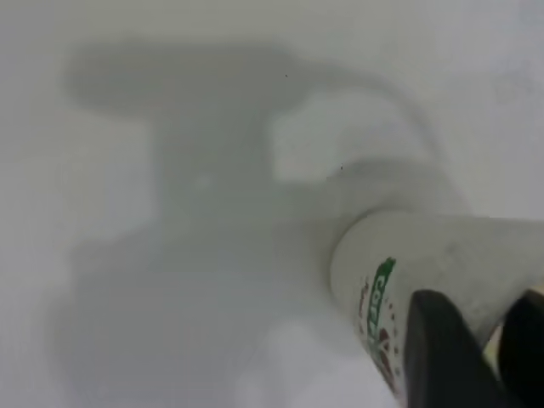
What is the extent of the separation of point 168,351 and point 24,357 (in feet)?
0.21

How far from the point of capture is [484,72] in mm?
246

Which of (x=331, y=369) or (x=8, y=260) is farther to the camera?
(x=331, y=369)

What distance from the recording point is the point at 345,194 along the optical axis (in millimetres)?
245

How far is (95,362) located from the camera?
23.9 cm

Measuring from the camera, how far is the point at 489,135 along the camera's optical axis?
0.25 metres

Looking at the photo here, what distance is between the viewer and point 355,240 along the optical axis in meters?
0.22

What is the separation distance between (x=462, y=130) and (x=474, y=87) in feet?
0.07

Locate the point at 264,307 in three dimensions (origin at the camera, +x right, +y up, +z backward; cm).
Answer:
(-0.6, -4.6, -24.7)

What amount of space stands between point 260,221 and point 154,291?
58 millimetres

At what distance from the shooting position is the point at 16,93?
0.22 meters

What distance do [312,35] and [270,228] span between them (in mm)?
89

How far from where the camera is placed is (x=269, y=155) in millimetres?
237

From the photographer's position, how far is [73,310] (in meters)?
0.23

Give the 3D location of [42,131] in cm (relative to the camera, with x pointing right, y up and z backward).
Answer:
(-9.9, 3.3, -22.2)

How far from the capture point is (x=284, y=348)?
25.2 centimetres

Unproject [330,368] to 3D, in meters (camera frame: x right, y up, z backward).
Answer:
(0.026, -0.078, -0.257)

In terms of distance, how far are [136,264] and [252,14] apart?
0.400 feet

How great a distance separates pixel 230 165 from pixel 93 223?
2.58 inches

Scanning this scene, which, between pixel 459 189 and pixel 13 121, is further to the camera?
pixel 459 189
